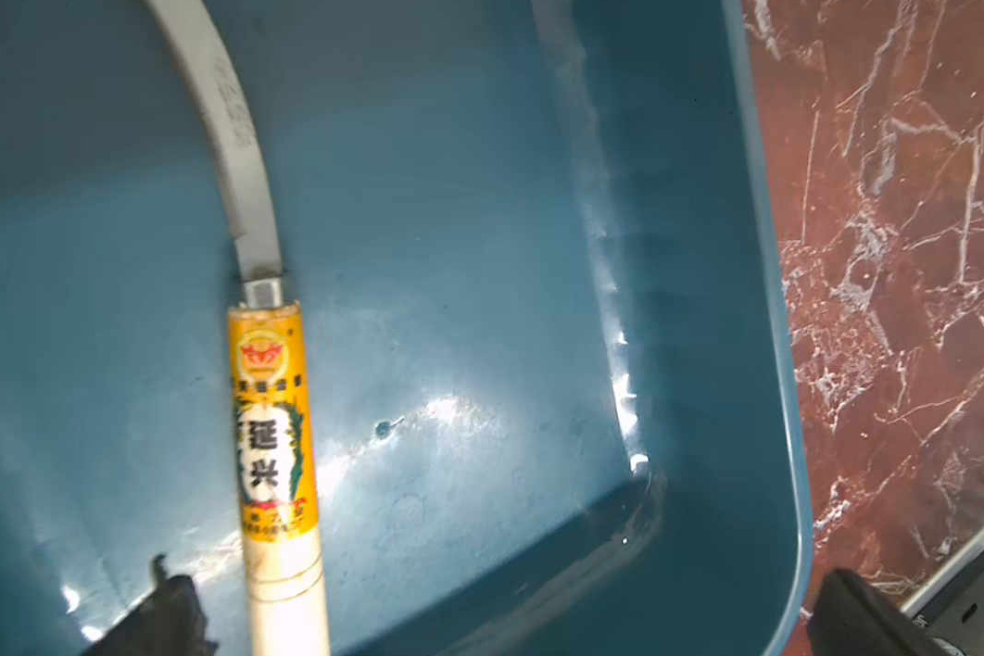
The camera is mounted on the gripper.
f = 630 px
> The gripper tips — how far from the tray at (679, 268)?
around 6 in
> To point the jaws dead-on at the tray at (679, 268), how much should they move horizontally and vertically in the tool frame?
3 in right, 1 in down
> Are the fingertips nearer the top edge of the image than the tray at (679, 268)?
no
